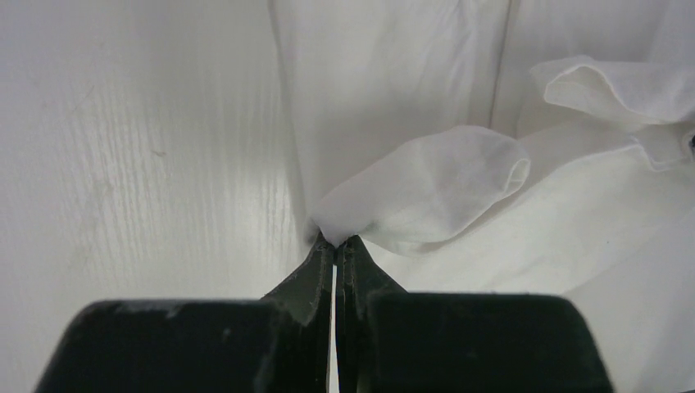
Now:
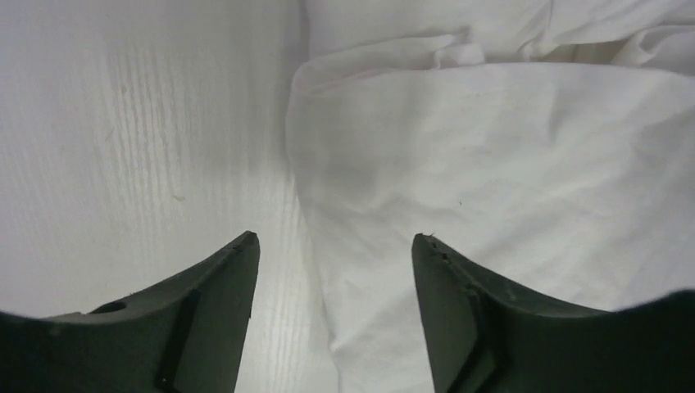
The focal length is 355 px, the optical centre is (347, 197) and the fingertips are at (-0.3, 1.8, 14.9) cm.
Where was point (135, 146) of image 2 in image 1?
[116, 102]
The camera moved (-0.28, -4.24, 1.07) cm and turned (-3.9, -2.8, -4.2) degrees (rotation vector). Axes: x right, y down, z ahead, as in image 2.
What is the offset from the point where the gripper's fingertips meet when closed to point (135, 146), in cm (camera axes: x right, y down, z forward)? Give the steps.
Match in image 1: (116, 102)
Lens distortion: small
Without the rotation = (116, 102) rotated by (3.9, 2.8, 4.2) degrees = (144, 63)
Disparity in y = 63 - 146 = -83 px
Pixels from centre = 63 - 197 = -134 px
Depth = (focal length * move down - pixels from centre * move ahead) / disparity = (355 * (-4.24) - (-134) * 1.07) / (-83) = (-1505.2 - (-143.38)) / (-83) = -1361.82 / (-83) = 16.4 cm
Right of the camera = (x - centre x) * depth / focal length = (135 - 347) * 16.4 / 355 = -9.8 cm
Down from the camera = (y - centre y) * depth / focal length = (146 - 197) * 16.4 / 355 = -2.4 cm
Offset = (right, down, depth) - fingertips = (-9.8, -2.4, 16.4) - (-0.3, 1.8, 14.9) = (-9.5, -4.2, 1.5) cm
Would closing now pinch that exact spot? no
